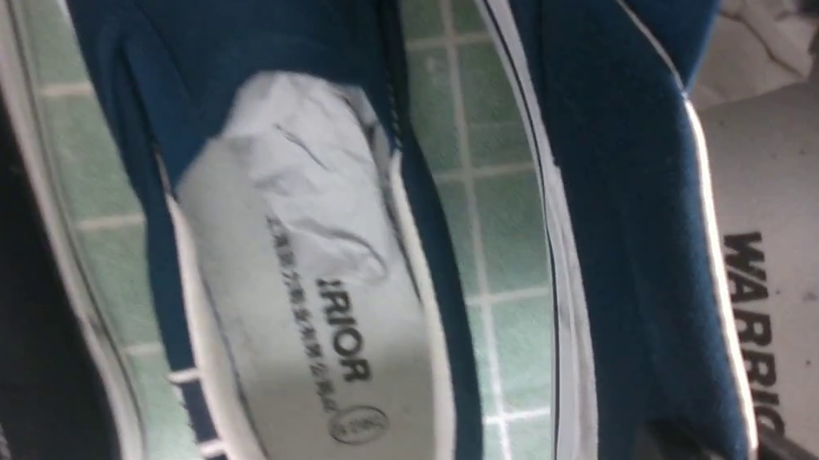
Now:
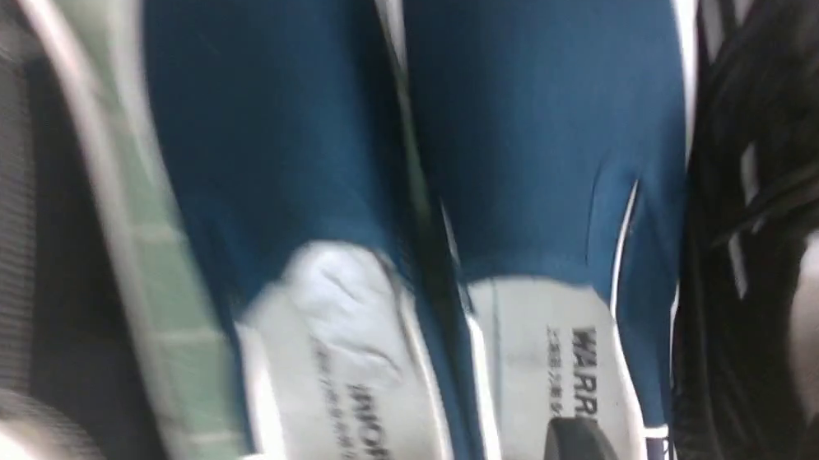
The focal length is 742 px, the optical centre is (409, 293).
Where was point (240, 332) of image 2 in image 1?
[171, 209]
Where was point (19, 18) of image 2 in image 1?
out of view
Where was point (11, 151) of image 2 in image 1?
out of view
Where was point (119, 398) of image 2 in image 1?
[12, 299]
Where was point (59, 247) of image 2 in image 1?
out of view
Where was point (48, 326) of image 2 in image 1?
out of view
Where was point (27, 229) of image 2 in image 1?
out of view
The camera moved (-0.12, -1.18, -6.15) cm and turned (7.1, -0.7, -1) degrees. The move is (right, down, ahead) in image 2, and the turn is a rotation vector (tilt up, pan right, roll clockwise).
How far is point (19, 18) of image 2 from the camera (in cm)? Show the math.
Match in image 1: out of view, so can't triangulate
Depth by eye ~ 25.2 cm
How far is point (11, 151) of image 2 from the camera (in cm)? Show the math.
Match in image 1: out of view, so can't triangulate
Depth by eye ~ 24.1 cm
